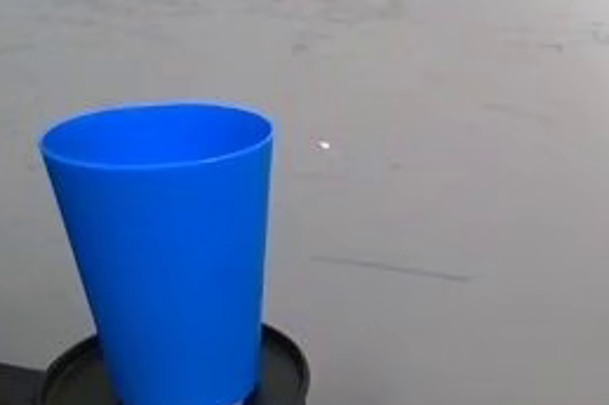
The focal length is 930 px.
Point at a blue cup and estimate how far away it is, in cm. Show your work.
Pixel: (158, 182)
Endpoints: (76, 262), (262, 262)
Size in pixels = 262 - 76 = 186 px
Real size ~ 5.0 cm
Distance = focal length * real size / size in pixels = 930 * 5.0 / 186 = 25.0 cm
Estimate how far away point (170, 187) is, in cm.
23.2
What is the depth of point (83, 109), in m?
0.715
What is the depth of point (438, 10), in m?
0.596
